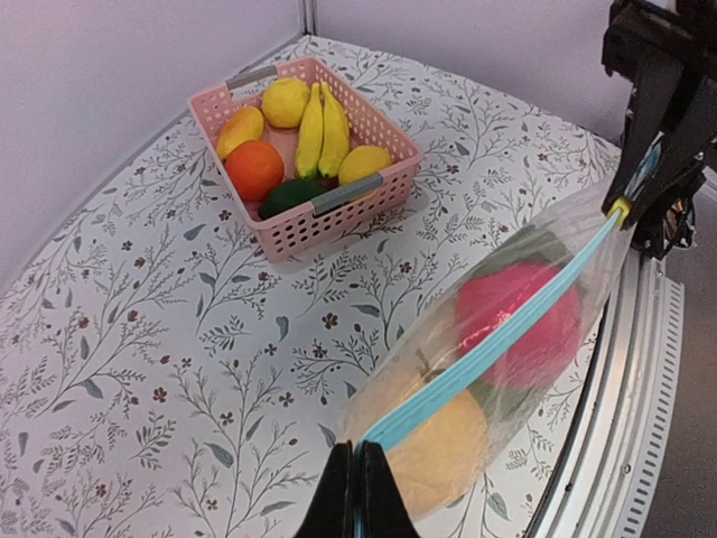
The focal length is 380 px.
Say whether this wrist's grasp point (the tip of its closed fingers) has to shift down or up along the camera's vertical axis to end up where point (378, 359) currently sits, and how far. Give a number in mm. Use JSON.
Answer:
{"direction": "down", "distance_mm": 42}

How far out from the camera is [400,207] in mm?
473

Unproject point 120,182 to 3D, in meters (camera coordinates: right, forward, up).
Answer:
(-0.364, 0.509, 0.127)

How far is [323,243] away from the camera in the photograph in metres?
0.444

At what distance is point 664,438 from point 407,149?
1.512ft

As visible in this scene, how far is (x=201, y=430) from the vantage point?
1.075ft

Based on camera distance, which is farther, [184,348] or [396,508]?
[184,348]

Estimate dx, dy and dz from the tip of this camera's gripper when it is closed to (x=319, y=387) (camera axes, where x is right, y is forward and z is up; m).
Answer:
(-0.034, 0.261, -0.067)

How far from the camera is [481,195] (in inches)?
19.19

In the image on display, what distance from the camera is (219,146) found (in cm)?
46.7

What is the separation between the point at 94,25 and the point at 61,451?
1.815ft

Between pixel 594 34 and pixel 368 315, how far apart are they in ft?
2.046

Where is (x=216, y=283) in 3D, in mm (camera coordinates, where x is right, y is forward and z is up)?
(-157, 416, -21)

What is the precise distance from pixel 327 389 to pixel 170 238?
0.277 meters

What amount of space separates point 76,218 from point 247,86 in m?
0.329

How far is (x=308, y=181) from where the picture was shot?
0.425 m

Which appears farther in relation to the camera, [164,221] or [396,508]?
[164,221]

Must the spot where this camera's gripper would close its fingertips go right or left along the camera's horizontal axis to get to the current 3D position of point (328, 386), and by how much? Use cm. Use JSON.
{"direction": "left", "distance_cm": 2.5}

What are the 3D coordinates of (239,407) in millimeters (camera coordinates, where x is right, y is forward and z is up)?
(-112, 342, -139)

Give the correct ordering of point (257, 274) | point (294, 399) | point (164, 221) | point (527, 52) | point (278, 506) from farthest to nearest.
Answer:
point (527, 52), point (164, 221), point (257, 274), point (294, 399), point (278, 506)

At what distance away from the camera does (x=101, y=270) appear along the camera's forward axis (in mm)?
424

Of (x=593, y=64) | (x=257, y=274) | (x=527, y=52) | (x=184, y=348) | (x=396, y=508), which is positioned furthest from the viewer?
(x=527, y=52)

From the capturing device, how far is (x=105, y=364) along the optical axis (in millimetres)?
358

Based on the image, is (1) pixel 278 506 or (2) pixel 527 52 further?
(2) pixel 527 52

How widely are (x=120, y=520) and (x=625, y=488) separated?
515mm

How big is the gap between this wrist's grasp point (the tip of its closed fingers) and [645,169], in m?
0.165

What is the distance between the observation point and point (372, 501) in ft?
0.216
